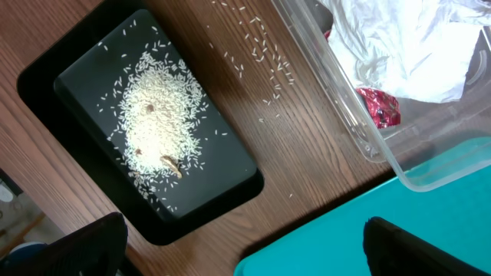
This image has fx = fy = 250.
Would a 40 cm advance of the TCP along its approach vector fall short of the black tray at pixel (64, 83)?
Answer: no
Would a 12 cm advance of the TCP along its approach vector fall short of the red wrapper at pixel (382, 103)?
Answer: yes
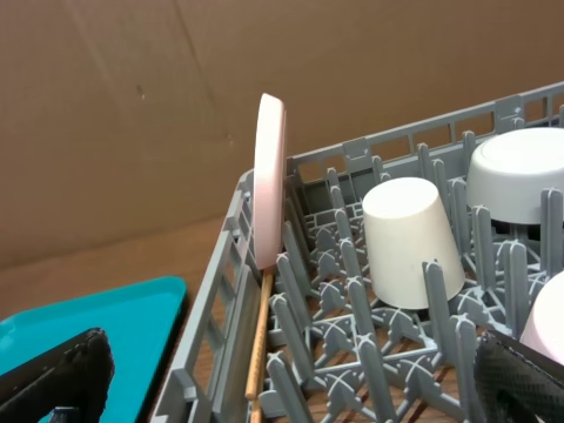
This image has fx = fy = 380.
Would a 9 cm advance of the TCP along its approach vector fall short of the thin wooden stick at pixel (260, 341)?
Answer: yes
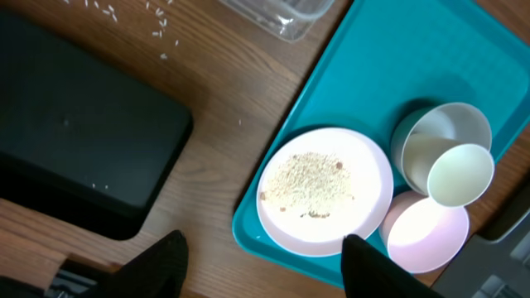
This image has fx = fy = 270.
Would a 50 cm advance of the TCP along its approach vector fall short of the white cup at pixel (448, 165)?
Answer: no
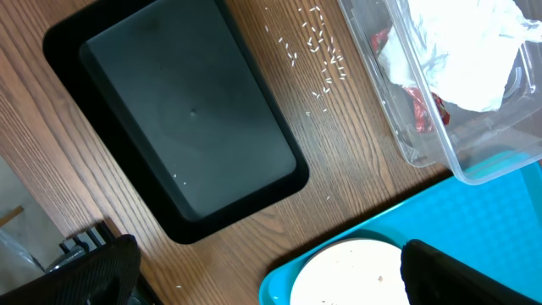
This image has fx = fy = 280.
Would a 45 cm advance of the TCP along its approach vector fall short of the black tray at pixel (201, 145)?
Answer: no
